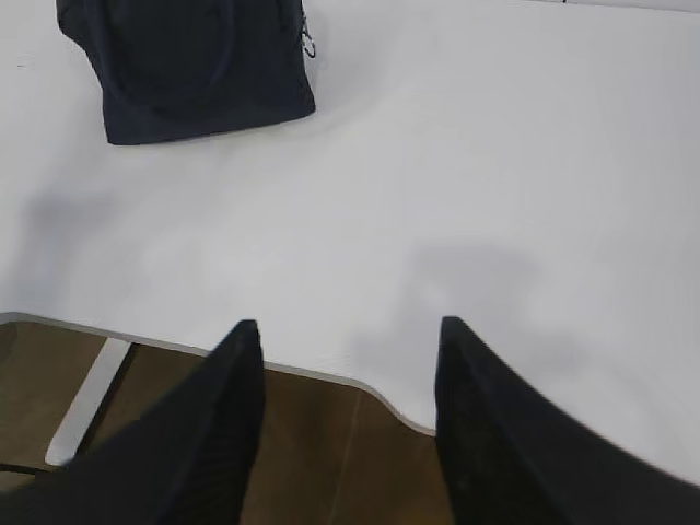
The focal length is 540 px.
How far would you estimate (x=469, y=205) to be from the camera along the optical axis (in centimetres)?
52.2

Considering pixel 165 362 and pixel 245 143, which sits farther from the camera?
pixel 165 362

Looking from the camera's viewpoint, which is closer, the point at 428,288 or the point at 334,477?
the point at 428,288

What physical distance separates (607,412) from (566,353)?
51 millimetres

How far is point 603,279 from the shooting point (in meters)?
0.464

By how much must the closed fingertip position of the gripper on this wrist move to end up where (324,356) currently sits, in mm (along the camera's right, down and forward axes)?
(-22, 67, 317)

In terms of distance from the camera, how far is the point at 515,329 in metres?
0.442

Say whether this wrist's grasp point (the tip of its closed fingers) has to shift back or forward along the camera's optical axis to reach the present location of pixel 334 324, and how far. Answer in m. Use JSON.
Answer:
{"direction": "forward", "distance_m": 0.334}

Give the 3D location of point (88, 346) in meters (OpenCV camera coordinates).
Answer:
(-0.612, 0.240, 1.253)

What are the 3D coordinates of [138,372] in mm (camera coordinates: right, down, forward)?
(-499, 303, 1258)

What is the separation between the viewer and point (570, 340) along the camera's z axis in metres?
0.433

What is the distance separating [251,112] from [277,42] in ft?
0.259

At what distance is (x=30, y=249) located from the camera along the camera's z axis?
517 mm

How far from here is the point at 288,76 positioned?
564mm

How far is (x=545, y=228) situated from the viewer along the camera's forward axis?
1.641 ft

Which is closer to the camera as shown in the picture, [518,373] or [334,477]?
[518,373]

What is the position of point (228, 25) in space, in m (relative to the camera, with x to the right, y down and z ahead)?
(-0.112, -0.196, 0.488)

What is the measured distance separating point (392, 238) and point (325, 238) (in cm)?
6.3

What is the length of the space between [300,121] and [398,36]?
7.60 inches

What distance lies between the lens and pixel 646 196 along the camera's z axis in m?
0.514

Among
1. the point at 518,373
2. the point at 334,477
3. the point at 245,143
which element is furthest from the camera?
the point at 334,477

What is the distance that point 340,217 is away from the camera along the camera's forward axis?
0.524m

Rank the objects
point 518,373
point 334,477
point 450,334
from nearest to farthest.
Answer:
point 450,334 → point 518,373 → point 334,477

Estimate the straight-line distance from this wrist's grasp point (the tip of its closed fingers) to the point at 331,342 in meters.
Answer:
0.330

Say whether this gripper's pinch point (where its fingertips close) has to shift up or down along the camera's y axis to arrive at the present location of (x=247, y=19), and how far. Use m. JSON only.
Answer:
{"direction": "up", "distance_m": 0.233}

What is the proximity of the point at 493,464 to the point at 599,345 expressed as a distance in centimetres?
39.6

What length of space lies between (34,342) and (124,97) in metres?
1.002
